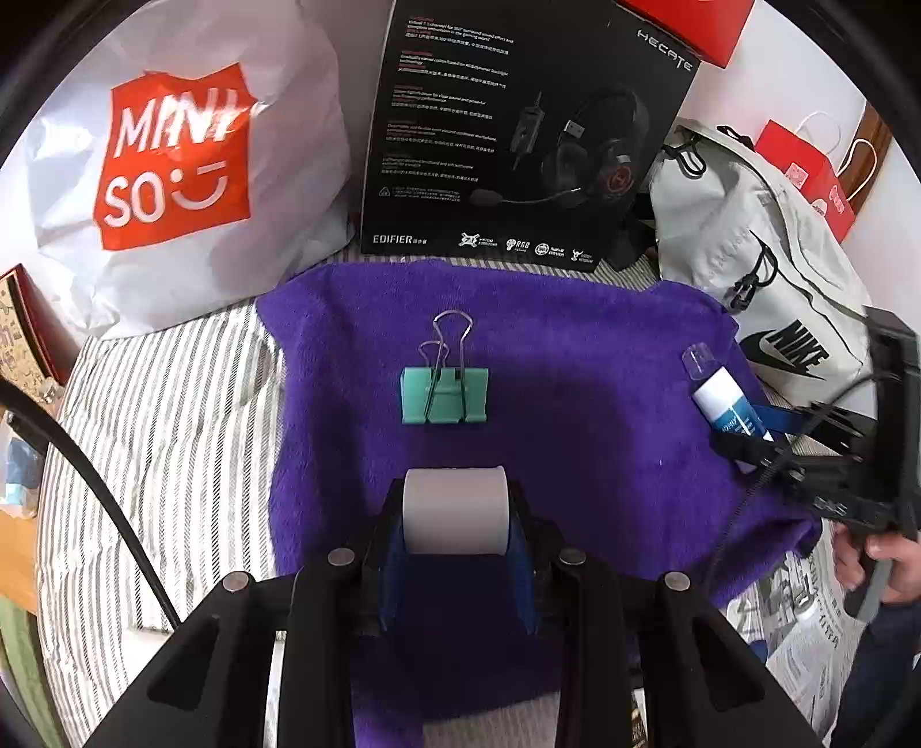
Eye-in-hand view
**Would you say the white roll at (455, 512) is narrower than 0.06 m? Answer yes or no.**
yes

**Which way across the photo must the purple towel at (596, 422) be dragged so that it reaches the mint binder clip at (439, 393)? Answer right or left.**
left

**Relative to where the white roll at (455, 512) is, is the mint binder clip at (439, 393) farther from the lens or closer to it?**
farther

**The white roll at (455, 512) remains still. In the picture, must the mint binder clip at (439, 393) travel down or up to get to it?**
down

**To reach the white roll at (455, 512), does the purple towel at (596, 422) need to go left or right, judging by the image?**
left

